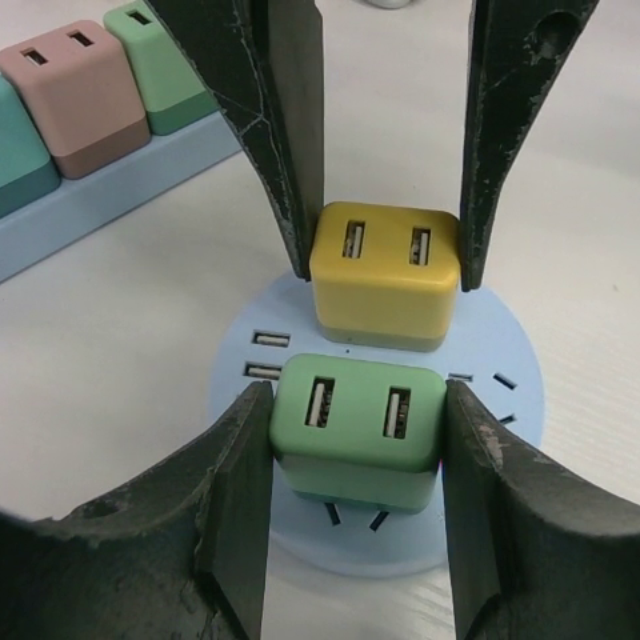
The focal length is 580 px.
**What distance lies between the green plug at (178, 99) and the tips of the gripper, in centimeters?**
16.5cm

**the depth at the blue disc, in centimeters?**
19.1cm

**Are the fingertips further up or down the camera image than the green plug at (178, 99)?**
down

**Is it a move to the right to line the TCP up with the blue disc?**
yes

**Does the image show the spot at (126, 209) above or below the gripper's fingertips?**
above

